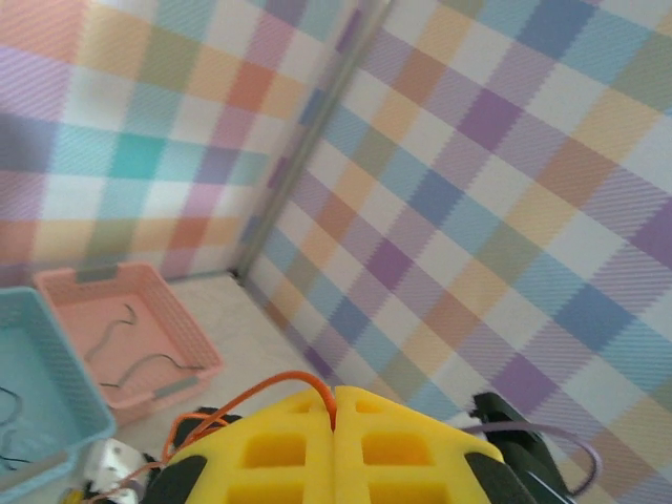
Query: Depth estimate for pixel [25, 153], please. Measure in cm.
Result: 59.0 cm
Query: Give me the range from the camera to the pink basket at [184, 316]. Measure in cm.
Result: 78.4 cm
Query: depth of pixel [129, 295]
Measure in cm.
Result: 84.9 cm
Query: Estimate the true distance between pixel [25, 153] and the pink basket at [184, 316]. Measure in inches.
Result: 14.4 in
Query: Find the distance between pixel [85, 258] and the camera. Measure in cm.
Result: 78.1 cm
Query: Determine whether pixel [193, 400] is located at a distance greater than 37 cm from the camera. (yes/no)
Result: yes
